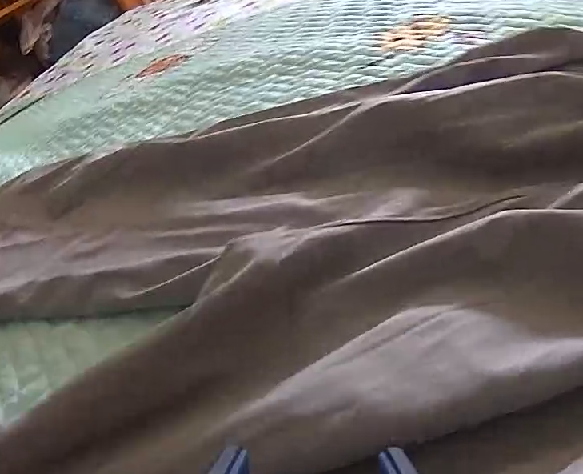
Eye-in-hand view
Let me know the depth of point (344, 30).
Somewhere near 61.6 centimeters.
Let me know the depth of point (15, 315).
Somewhere near 33.9 centimeters.
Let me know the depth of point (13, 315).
Somewhere near 34.0 centimeters.
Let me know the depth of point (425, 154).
Somewhere near 29.8 centimeters.
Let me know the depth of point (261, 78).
Somewhere near 56.0 centimeters.
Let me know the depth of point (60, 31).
Somewhere near 225.3 centimeters.
